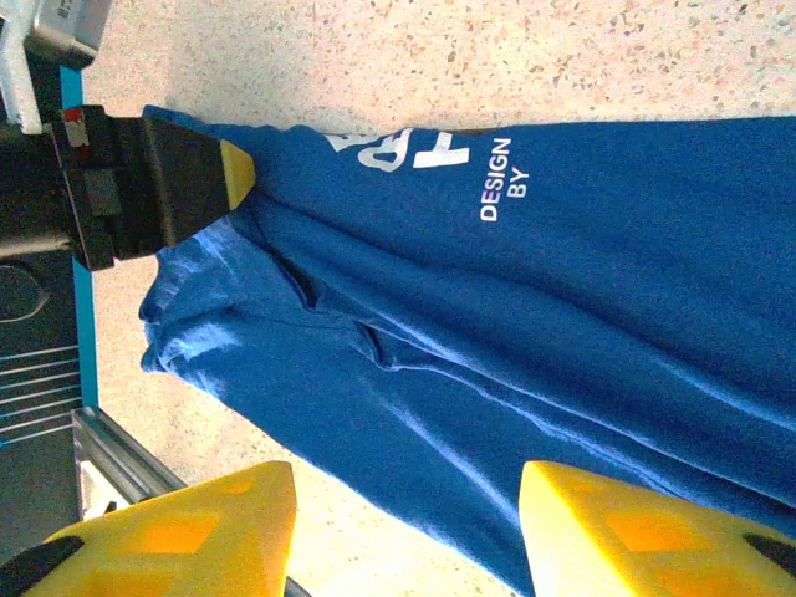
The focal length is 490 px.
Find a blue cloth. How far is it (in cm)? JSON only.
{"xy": [429, 323], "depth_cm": 21.9}
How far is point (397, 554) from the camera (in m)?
0.29
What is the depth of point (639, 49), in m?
0.17
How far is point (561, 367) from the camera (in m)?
0.19
